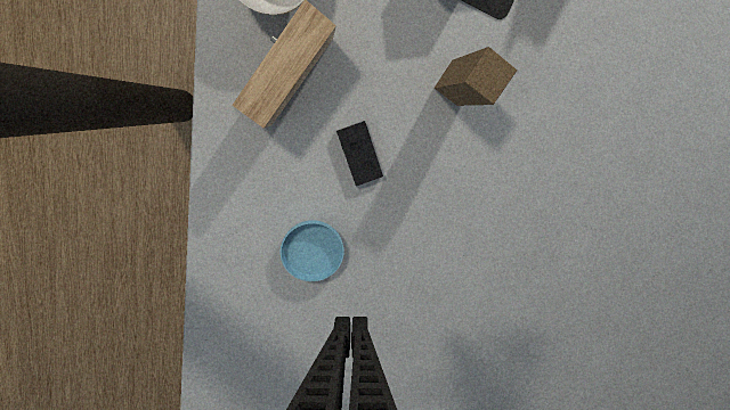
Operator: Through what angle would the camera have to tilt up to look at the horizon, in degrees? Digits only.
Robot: 74
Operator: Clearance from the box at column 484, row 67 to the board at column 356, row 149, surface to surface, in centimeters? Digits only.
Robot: 10
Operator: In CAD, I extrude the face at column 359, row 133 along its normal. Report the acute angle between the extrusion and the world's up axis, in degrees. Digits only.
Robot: 0
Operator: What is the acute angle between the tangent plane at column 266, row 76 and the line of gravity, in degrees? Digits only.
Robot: 90
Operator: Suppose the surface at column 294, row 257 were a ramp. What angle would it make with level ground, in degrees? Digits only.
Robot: 1
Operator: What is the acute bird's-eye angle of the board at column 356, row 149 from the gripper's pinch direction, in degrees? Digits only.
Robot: 72
